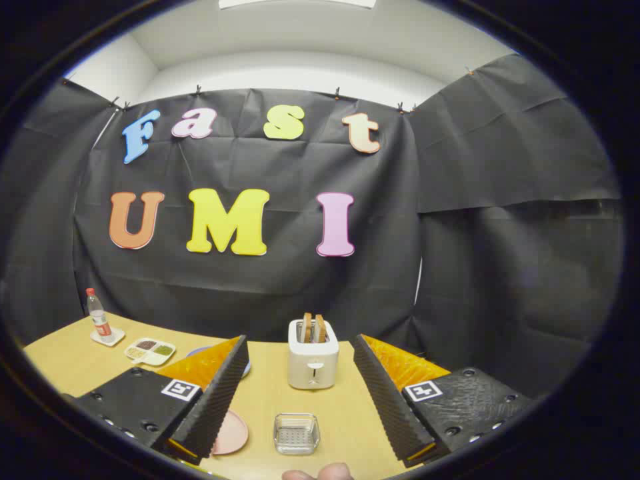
Tell me the distance between the camera and point (308, 305).
1) 85.9cm
2) 137.1cm
=> 1
Tell me the distance between the camera and the divided dish @ (149, 351).
1) 40.7cm
2) 75.0cm
=> 1
Tell me the distance between the camera and the toaster @ (312, 354).
1) 41.2cm
2) 73.2cm
3) 130.1cm
=> 1
Tell me the distance between the camera and point (406, 131).
1) 99.2cm
2) 210.3cm
=> 1
Tell me the distance between the camera and point (332, 161).
1) 64.7cm
2) 30.5cm
3) 44.4cm
4) 94.2cm
=> 4
Tell me the distance between the camera and point (222, 179).
1) 44.7cm
2) 278.6cm
3) 151.4cm
4) 82.3cm
=> 4
Say the depth of point (316, 396).
1) 110.8cm
2) 24.1cm
3) 40.1cm
4) 66.7cm
=> 3
